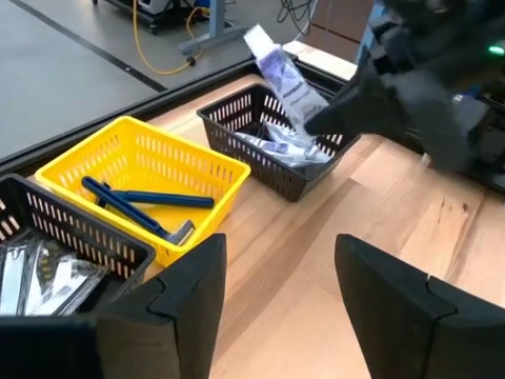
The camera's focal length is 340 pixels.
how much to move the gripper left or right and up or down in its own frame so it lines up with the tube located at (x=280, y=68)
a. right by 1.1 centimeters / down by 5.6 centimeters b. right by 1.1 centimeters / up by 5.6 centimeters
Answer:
b
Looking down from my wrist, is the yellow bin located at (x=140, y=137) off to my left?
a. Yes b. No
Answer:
a
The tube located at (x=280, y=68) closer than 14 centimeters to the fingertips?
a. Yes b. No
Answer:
b
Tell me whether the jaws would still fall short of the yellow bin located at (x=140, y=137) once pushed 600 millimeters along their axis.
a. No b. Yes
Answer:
a
